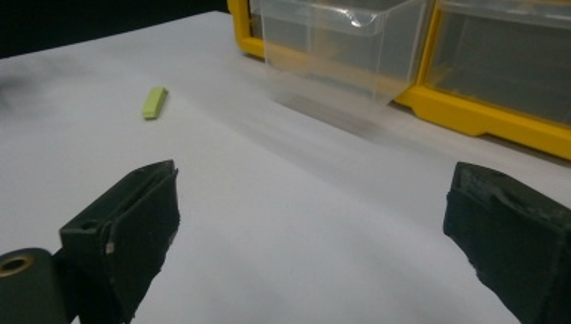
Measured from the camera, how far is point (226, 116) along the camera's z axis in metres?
0.314

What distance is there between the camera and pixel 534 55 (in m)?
0.232

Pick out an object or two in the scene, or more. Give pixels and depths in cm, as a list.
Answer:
- clip [154,101]: 32.1 cm

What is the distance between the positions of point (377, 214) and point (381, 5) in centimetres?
17.6

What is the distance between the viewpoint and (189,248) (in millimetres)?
189

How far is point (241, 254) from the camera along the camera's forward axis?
18.5cm

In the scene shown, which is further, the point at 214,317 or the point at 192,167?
the point at 192,167

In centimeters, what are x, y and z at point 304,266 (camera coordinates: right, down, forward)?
(1.1, 5.8, 17.8)

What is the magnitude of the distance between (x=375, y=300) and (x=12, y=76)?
0.502 meters

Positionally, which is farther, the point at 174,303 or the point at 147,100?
the point at 147,100

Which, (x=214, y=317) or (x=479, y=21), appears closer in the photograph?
(x=214, y=317)

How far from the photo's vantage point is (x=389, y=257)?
18.2cm

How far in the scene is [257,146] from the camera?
273 mm

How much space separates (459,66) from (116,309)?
0.294m

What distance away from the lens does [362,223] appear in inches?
7.95

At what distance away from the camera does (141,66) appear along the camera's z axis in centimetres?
42.7

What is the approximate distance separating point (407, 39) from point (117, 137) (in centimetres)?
25.8

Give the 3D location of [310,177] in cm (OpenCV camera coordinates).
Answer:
(1.8, 1.1, 23.8)
